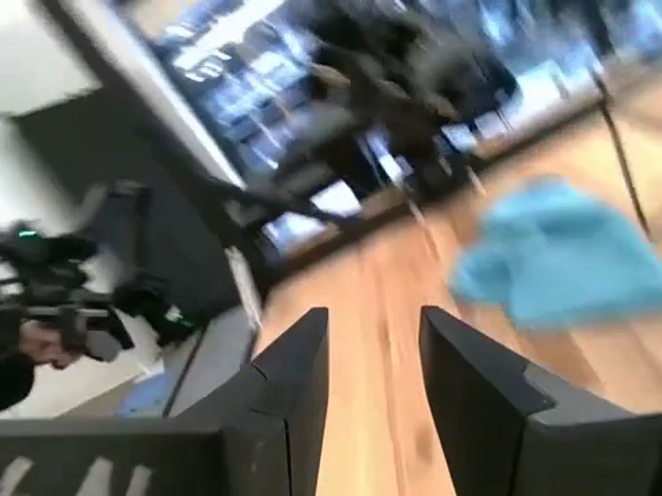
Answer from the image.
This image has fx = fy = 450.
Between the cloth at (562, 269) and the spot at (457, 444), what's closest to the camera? The spot at (457, 444) sits closer.
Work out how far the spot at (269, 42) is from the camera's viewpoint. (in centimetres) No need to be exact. Close to 353 centimetres.
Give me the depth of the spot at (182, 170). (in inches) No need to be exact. Roughly 30 inches from the viewpoint.
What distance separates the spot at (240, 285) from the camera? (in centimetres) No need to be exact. 80 centimetres from the camera.
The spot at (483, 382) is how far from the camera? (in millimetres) Somewhere near 70 millimetres.
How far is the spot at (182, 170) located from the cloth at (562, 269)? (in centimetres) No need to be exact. Roughly 60 centimetres.
